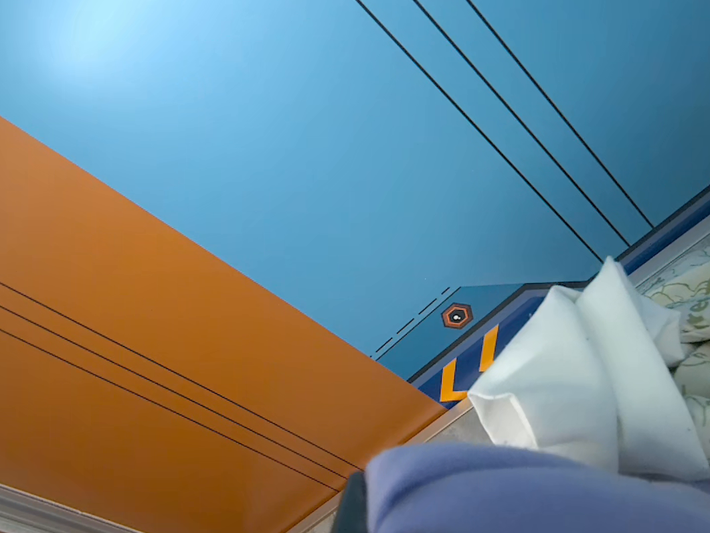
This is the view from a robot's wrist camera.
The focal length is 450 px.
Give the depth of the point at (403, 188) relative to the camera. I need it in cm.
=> around 52.6 centimetres
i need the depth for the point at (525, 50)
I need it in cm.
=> around 44.2 centimetres
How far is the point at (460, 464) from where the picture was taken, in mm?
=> around 89 millimetres
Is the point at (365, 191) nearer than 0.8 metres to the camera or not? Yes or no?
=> yes
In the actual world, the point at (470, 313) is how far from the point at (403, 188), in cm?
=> around 20.9 centimetres
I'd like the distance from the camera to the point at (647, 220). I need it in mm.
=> around 553 millimetres
